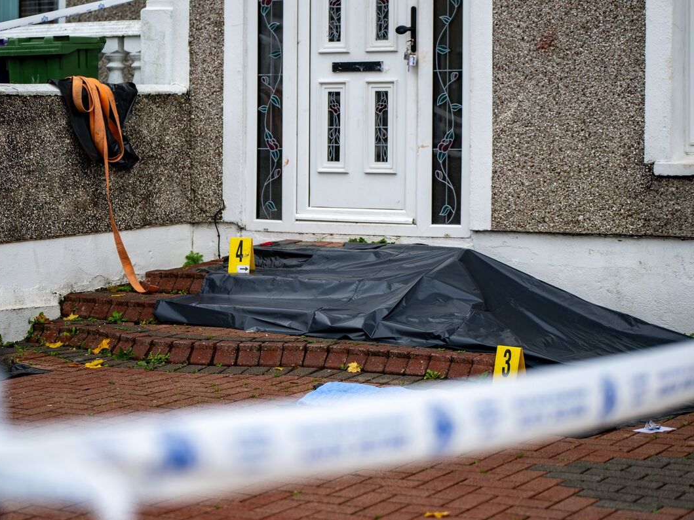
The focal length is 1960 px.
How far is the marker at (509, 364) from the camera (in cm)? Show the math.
Edges: (508, 346), (508, 377)
True size across the line of sight ≈ 13.3 cm
Apparent size = 377 - 346 = 31 px
Depth = focal length · true size / apparent size = 1960 · 13.3 / 31 = 840.9 cm
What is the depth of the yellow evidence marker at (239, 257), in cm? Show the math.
Edges: (241, 236), (241, 273)
True size across the line of sight ≈ 19.6 cm
Apparent size = 273 - 236 = 37 px
Depth = focal length · true size / apparent size = 1960 · 19.6 / 37 = 1038.3 cm
